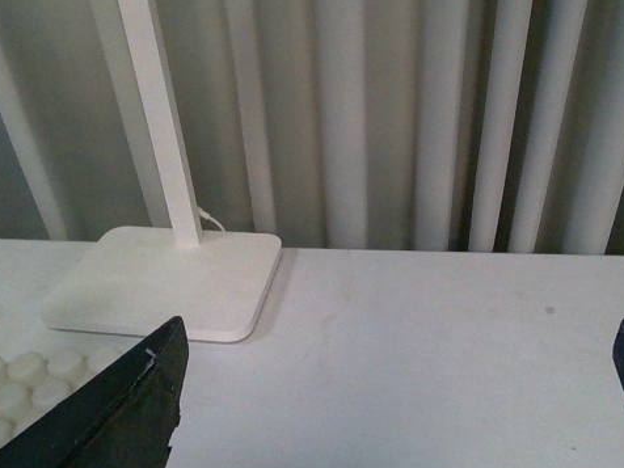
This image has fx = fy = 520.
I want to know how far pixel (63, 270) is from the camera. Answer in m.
I'd say 0.588 m.
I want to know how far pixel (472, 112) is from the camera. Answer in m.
I'd say 0.543 m.
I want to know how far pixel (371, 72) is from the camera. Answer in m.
I'd say 0.532 m.
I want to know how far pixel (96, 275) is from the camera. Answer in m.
I'd say 0.547 m.
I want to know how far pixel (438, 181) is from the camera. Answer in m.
I'd say 0.569 m.
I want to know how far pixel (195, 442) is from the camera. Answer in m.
I'd say 0.396 m.
